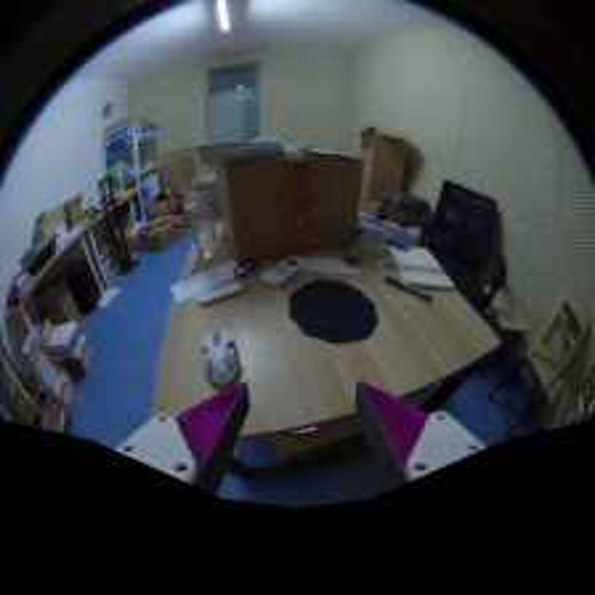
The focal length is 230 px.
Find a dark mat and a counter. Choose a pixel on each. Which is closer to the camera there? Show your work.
Dark mat: at (336, 312), depth ≈ 52.1 cm
Counter: at (306, 359), depth ≈ 41.8 cm
Compare the depths: 41.8 < 52.1
Closer: counter
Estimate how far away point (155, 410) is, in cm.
31.5
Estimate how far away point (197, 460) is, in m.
0.068
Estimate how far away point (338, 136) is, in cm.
320.0
